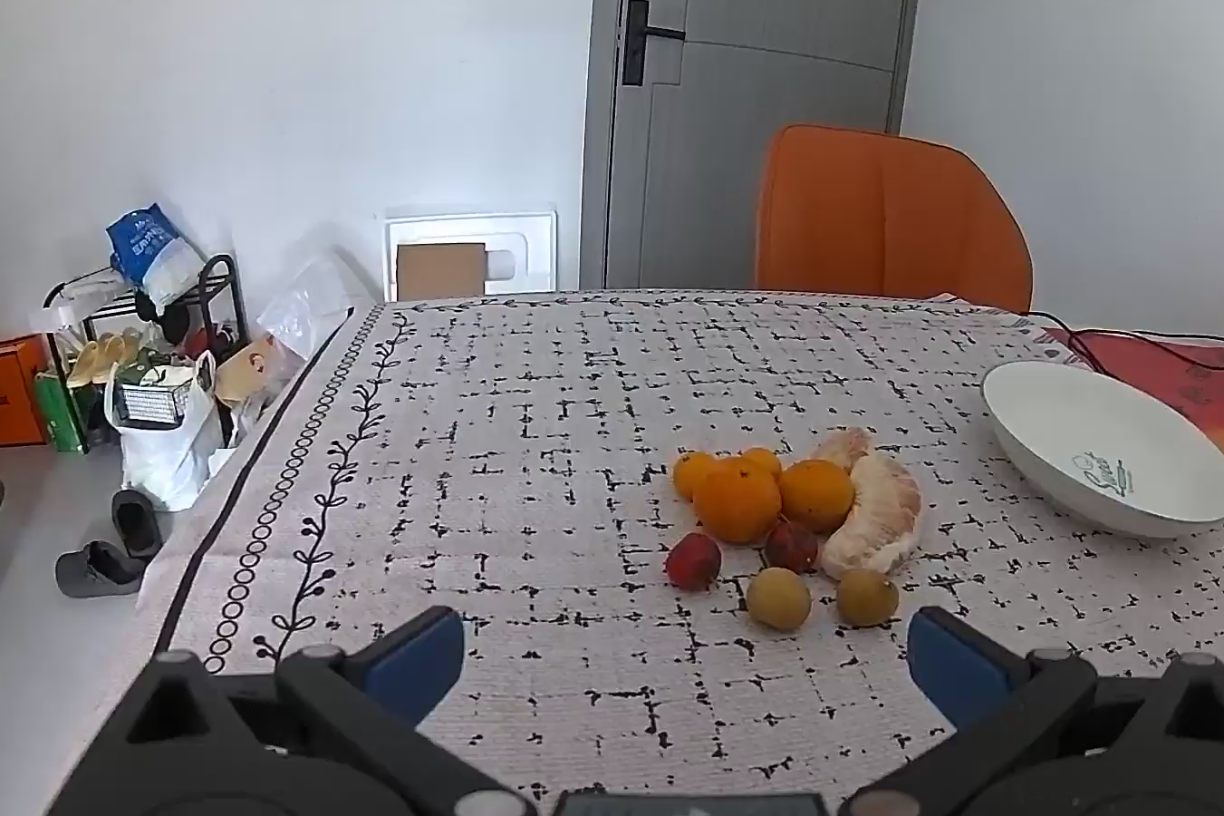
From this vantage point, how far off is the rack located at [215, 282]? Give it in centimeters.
142.8 cm
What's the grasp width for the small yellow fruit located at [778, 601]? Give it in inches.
1.1 in
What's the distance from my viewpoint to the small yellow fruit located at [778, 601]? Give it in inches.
10.8 in
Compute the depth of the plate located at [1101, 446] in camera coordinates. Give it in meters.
0.435 m
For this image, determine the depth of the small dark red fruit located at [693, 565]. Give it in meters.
0.290 m
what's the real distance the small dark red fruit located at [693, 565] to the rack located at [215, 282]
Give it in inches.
69.9 in
